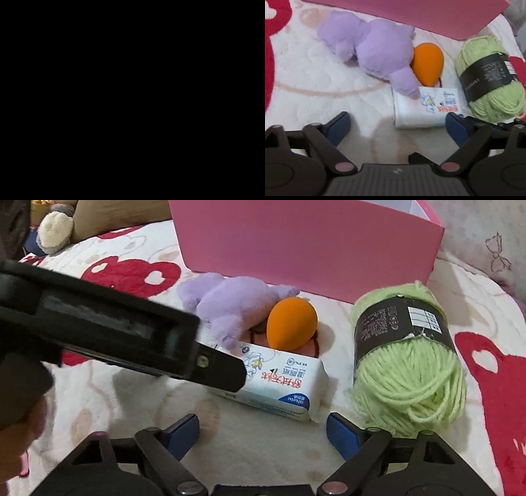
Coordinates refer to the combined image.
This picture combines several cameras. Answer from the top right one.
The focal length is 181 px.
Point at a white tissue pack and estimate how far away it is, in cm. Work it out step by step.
Pixel: (424, 110)
Opposite edges: (425, 86), (428, 127)
Size in the image = √((428 − 425)² + (127 − 86)²) = 41 px
True size ≈ 4.1 cm
Depth = focal length × true size ÷ size in the image = 181 × 4.1 ÷ 41 = 18.1 cm
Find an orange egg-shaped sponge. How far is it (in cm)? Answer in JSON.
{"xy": [428, 64], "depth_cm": 19.3}
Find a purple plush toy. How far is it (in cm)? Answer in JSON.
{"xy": [375, 49], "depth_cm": 16.5}
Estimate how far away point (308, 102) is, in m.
0.142
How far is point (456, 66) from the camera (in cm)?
24.2
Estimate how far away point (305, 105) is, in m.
0.139
